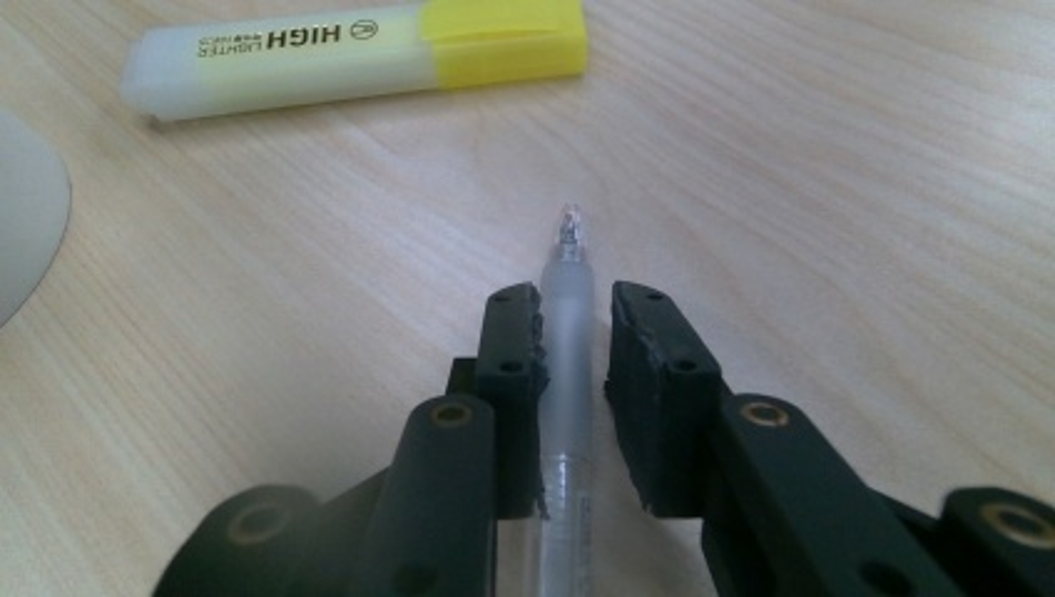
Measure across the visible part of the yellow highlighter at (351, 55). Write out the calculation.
True size ≈ 11.8 cm
Endpoints: (122, 79), (584, 31)
Apparent size = √((584 - 122)² + (79 - 31)²) = 464 px
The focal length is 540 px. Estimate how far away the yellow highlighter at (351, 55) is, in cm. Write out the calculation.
Depth = focal length · true size / apparent size = 540 · 11.8 / 464 = 13.7 cm
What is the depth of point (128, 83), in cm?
13.6
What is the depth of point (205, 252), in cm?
13.0
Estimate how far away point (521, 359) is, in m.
0.077
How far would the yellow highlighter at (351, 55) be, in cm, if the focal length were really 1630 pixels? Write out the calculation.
Depth = focal length · true size / apparent size = 1630 · 11.8 / 464 = 41.5 cm
